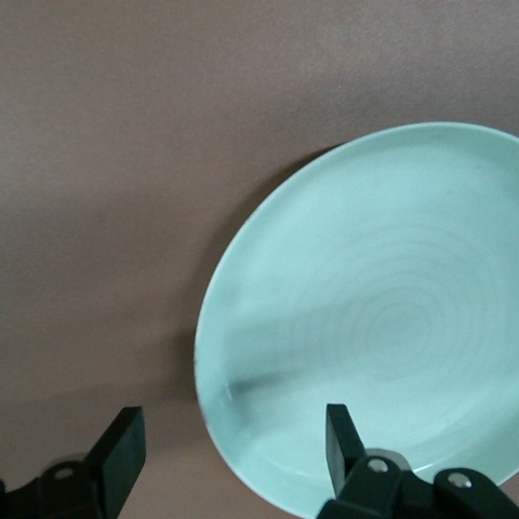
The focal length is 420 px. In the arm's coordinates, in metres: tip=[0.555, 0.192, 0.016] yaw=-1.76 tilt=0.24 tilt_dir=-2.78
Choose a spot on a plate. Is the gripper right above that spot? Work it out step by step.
Plate: pixel (415, 283)
Going straight down, the gripper lands at: (233, 406)
Offset right in the image ≈ 0.080 m
Offset up in the image ≈ 0.047 m
Image right, in the arm's axes = (cos(yaw), sin(yaw)) = (cos(-1.76), sin(-1.76)) = (-0.188, -0.982)
Image up, in the arm's axes = (-sin(yaw), cos(yaw)) = (0.982, -0.188)
Move = offset right × image right + offset up × image up = 0.080 × (-0.188, -0.982) + 0.047 × (0.982, -0.188) = (0.031, -0.087) m
Target = tip + move = (0.555, 0.192) + (0.031, -0.087) = (0.586, 0.105) m
Distance to move = √(0.031² + (-0.087)²) = 0.092 m
Lined up (within 0.02 m)? 0.092 ≥ 0.02, so no
